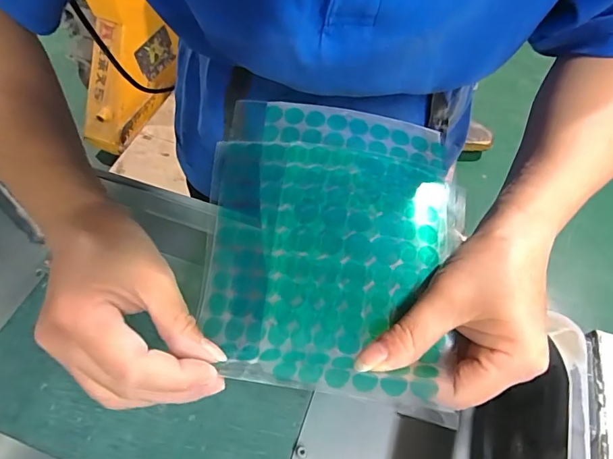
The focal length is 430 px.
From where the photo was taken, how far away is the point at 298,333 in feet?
0.764

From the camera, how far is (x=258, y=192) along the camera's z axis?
256mm

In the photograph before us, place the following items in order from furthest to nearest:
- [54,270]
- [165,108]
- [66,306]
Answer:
1. [165,108]
2. [54,270]
3. [66,306]

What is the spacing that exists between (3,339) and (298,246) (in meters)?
0.293

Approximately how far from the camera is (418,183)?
250 mm

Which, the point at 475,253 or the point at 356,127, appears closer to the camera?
the point at 475,253

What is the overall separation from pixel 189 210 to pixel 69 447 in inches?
7.85

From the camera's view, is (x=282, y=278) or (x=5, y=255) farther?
(x=5, y=255)

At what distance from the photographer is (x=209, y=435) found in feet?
1.087

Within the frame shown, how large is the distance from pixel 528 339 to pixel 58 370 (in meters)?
0.347

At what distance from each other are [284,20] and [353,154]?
0.272 ft

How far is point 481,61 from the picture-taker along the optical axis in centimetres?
29.2

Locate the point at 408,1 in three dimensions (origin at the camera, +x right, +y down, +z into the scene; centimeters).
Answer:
(5.4, -12.2, 23.1)

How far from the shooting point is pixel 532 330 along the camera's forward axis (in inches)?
7.45

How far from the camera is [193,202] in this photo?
0.303 metres

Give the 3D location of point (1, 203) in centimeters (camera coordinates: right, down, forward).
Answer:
(-26.4, -2.2, 37.5)

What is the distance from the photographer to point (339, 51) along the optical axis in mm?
259

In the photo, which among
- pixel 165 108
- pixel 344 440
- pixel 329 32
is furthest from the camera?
pixel 165 108

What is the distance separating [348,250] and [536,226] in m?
0.095

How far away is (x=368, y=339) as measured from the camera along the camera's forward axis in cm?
22.2

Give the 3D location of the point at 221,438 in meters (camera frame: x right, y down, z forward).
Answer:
(-0.065, 0.159, 0.330)

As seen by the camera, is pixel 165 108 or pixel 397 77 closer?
pixel 397 77

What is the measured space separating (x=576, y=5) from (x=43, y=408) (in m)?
0.459
